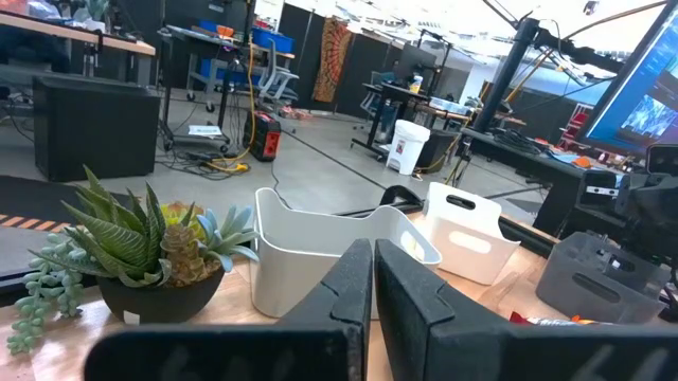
Seen from the camera, pixel x=319, y=179 lies at a depth of 10.9 feet.
The distance between the camera and pixel x=174, y=185 comes out to 7.8 feet.
The camera sees pixel x=83, y=40 at a depth of 6.6 feet.
Pixel x=477, y=231 is at a depth of 1.6 feet.
The actual distance between pixel x=112, y=146 and pixel x=431, y=68 is close to 12.3 feet.
Pixel x=352, y=108 has a depth from the camera of 18.9 feet.
The depth of pixel x=112, y=146 is 6.9 feet.
